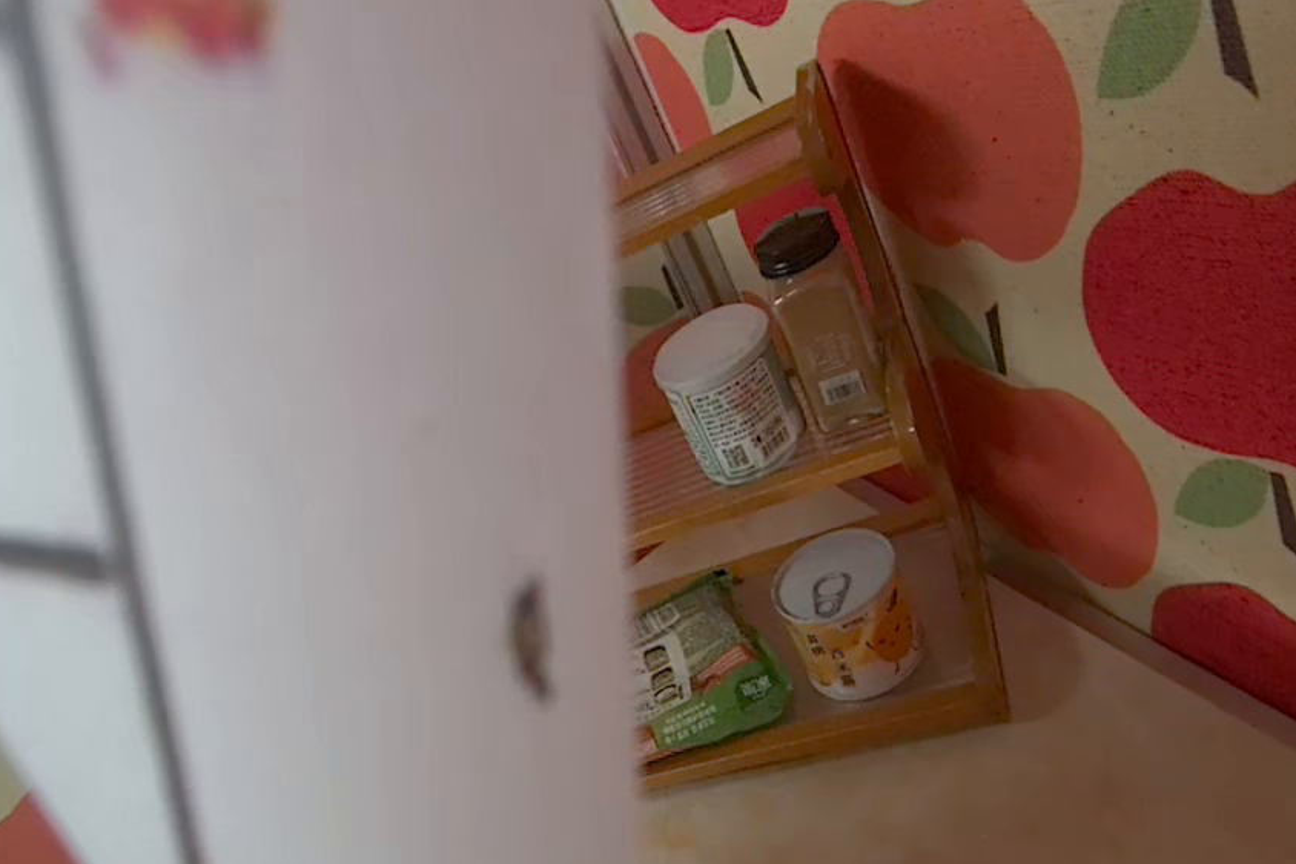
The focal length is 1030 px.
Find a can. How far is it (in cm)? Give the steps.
Pixel: (837, 593)
Opposite edges: (792, 633), (907, 598)
Apparent size = √((907 - 792)² + (633 - 598)²) = 120 px
True size ≈ 6.7 cm
Depth = focal length · true size / apparent size = 1030 · 6.7 / 120 = 57.5 cm
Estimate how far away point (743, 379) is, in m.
0.551
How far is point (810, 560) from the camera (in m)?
0.632
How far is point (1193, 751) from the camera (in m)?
0.509
